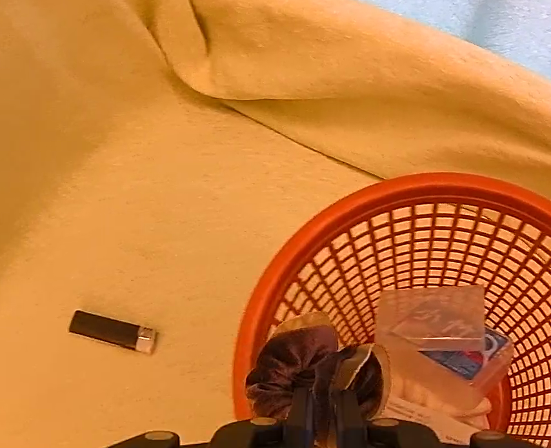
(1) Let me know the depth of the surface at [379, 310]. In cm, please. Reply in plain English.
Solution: The z-distance from the camera to the surface at [379, 310] is 30.4 cm.
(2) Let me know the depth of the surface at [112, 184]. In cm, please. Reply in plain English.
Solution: The z-distance from the camera to the surface at [112, 184] is 49.2 cm.
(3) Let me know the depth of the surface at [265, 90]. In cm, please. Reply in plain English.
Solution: The z-distance from the camera to the surface at [265, 90] is 50.6 cm.
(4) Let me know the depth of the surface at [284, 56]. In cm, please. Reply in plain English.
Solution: The z-distance from the camera to the surface at [284, 56] is 47.3 cm.
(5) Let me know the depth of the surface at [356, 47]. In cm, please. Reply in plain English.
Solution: The z-distance from the camera to the surface at [356, 47] is 42.6 cm.
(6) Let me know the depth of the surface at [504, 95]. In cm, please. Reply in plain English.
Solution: The z-distance from the camera to the surface at [504, 95] is 38.2 cm.
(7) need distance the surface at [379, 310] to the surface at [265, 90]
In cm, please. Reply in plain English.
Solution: The actual distance between the surface at [379, 310] and the surface at [265, 90] is close to 29.5 cm.
